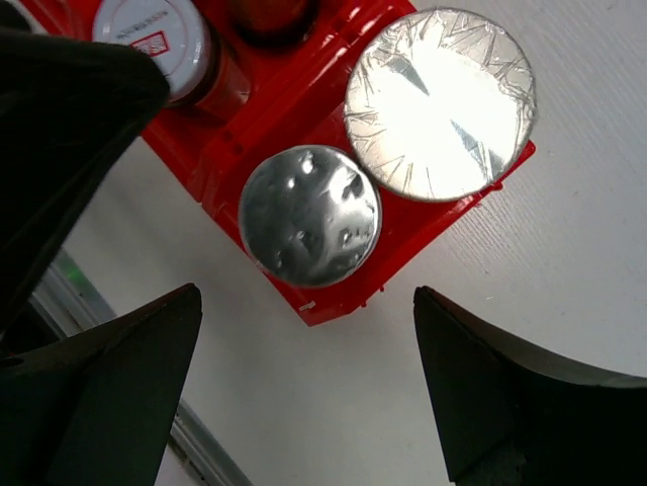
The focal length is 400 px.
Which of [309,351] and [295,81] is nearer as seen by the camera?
[295,81]

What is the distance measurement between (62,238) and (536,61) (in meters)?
0.310

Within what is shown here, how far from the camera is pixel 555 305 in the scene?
0.297 metres

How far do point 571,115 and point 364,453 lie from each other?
0.305 metres

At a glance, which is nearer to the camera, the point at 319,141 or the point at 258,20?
the point at 258,20

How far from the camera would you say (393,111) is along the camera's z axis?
0.144 meters

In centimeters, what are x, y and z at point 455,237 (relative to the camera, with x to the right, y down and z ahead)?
(9.9, -0.9, 29.9)

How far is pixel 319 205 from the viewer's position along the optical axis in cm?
15.3

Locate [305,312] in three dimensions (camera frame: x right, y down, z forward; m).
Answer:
(-0.013, 0.044, 0.277)

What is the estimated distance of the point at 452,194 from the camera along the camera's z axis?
14.4 cm

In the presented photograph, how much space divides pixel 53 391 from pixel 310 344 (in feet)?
0.861

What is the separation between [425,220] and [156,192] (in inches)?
8.53

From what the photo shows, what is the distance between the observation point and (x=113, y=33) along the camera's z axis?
0.685ft

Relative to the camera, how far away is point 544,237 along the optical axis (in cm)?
29.2

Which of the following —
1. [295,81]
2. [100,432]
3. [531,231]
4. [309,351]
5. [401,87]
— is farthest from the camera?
[309,351]

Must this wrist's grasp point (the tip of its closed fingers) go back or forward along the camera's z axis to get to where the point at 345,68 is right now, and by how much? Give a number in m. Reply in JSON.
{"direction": "forward", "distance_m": 0.079}

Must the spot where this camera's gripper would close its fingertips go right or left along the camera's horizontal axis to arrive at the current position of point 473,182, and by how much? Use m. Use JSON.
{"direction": "right", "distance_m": 0.061}

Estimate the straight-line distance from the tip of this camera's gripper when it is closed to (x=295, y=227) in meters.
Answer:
0.026

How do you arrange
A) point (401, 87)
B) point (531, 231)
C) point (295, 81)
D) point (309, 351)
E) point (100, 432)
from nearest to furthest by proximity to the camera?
point (100, 432)
point (401, 87)
point (295, 81)
point (531, 231)
point (309, 351)

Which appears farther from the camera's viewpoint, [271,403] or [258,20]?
[271,403]

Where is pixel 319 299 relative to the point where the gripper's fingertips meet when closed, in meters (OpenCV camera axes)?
(0.004, 0.017, 0.120)

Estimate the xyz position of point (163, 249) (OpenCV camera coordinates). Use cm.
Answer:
(-13.2, 0.0, 32.5)

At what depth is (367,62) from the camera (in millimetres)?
143

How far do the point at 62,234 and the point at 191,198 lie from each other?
23.6cm

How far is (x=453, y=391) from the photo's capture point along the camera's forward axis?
0.105m

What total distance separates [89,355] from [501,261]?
284 millimetres

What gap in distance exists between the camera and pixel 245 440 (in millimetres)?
339
